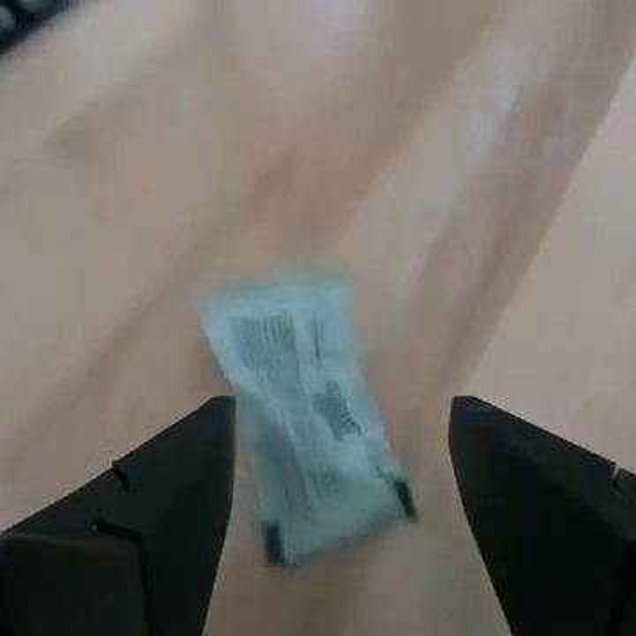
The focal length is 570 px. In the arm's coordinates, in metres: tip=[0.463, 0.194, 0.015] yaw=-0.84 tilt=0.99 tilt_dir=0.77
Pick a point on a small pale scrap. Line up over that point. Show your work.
Small pale scrap: pixel (331, 486)
Going straight down, the gripper lands at: (339, 436)
Offset right in the picture ~ -0.002 m
Offset up in the picture ~ -0.011 m
Picture right, in the arm's axes = (cos(yaw), sin(yaw)) = (cos(-0.84), sin(-0.84)) = (0.667, -0.745)
Picture up, in the arm's axes = (-sin(yaw), cos(yaw)) = (0.745, 0.667)
Move = offset right * picture right + offset up * picture up = -0.002 * (0.667, -0.745) + (-0.011) * (0.745, 0.667) = (-0.010, -0.006) m
Goal = tip + move = (0.463, 0.194) + (-0.010, -0.006) = (0.453, 0.188) m
Distance to move = sqrt((-0.010)**2 + (-0.006)**2) = 0.012 m
Lined up before moving (within 0.02 m)? 0.012 < 0.02, so yes
